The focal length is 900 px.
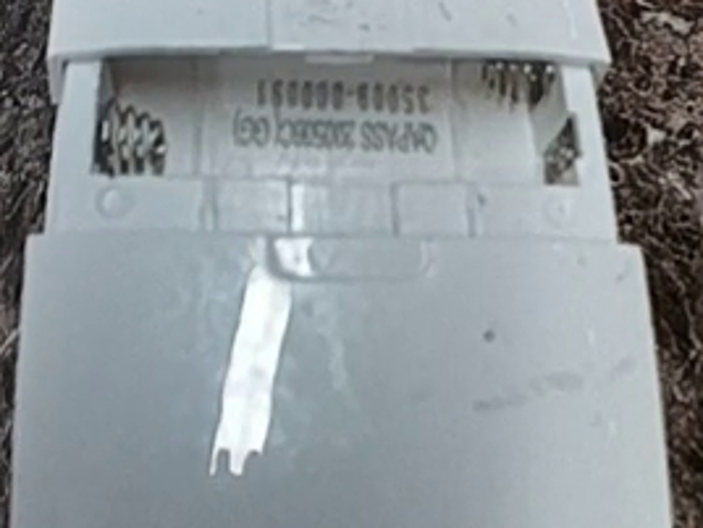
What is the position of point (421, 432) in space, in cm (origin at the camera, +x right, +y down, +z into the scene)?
(0.6, 1.3, 7.0)

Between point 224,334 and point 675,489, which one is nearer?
point 224,334

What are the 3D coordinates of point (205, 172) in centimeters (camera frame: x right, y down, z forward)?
(-1.3, -0.8, 7.7)

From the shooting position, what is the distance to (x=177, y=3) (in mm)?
80

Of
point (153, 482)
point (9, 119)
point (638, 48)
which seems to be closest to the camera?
point (153, 482)

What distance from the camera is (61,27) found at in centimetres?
7.8

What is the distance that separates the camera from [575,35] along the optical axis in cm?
8.5

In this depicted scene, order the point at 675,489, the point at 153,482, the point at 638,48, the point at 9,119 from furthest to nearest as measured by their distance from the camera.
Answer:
1. the point at 9,119
2. the point at 638,48
3. the point at 675,489
4. the point at 153,482

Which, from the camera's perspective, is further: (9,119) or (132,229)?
(9,119)

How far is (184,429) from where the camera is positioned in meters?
0.068

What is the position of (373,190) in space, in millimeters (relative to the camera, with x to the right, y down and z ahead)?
(2, -6, 78)

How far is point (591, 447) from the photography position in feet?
0.236

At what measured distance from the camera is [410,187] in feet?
0.257

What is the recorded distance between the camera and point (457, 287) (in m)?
0.075

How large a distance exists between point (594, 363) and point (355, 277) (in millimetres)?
22

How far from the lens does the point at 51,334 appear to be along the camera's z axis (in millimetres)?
69

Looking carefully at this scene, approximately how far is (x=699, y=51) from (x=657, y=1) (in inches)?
0.88

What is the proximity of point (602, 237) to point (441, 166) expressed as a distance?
1.6 centimetres

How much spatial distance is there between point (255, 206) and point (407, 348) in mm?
18

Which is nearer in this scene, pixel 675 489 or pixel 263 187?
pixel 263 187

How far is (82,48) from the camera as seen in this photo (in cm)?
7.8
